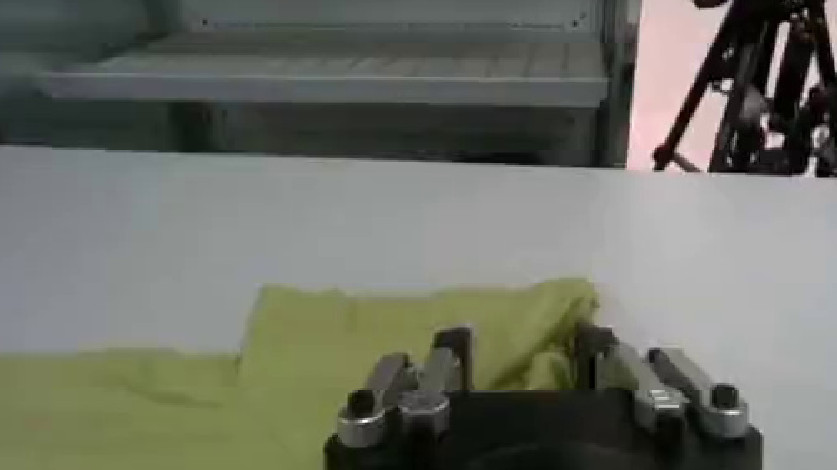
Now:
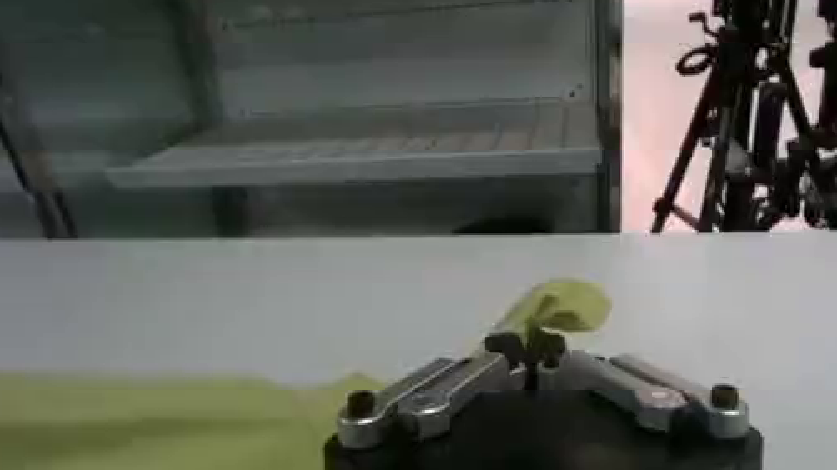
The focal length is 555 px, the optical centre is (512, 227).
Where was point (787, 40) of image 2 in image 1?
out of view
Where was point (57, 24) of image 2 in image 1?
out of view
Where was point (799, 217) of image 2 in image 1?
[809, 173]
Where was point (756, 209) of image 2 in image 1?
[770, 159]
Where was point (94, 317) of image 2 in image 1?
out of view
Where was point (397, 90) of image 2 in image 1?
[380, 7]
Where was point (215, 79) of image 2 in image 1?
out of view
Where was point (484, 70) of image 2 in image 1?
out of view
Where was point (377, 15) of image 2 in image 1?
out of view
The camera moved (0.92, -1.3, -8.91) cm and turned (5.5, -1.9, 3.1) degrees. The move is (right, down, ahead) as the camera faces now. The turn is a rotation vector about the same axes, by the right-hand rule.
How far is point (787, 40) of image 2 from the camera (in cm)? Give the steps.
In image 1: out of view, so can't triangulate
Depth by eye ~ 78.6 cm
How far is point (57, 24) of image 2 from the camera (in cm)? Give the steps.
In image 1: out of view, so can't triangulate
Depth by eye ~ 93.9 cm
